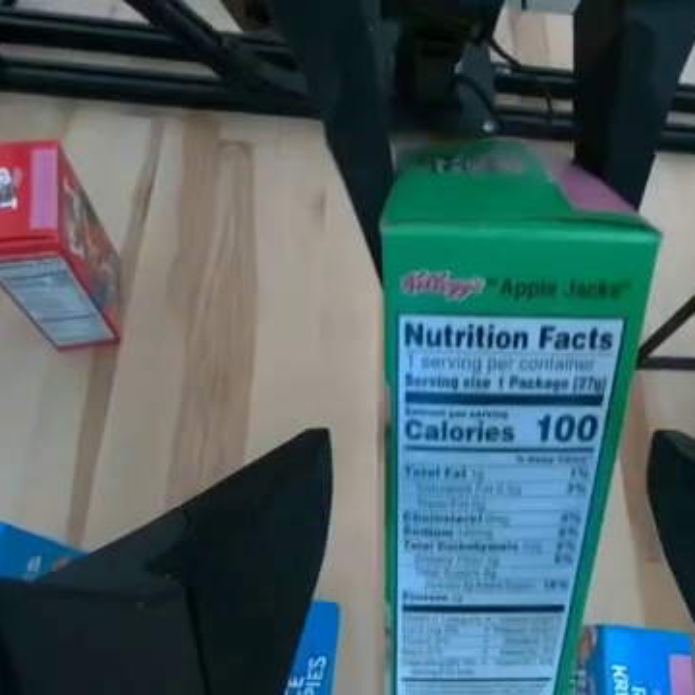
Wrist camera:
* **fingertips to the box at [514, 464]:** 0.005 m
